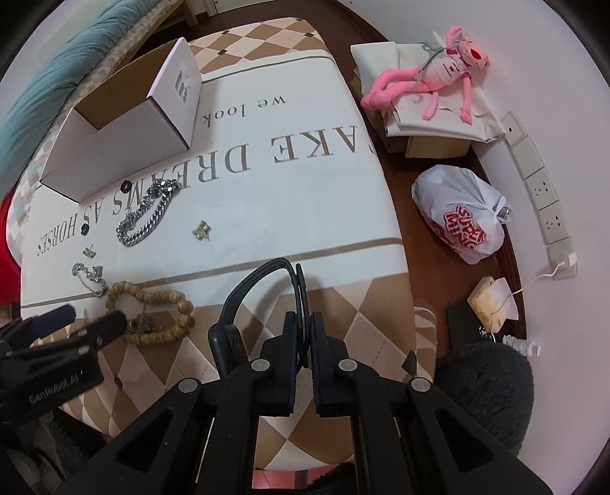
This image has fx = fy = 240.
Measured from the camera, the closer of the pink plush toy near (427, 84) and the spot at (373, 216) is the spot at (373, 216).
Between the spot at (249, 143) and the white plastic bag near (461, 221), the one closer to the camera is the spot at (249, 143).
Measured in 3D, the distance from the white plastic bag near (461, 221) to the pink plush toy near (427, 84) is 415 mm.
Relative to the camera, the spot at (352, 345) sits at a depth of 140 mm.
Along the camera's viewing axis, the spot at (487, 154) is 491 mm out.
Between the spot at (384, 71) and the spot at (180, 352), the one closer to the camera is the spot at (180, 352).
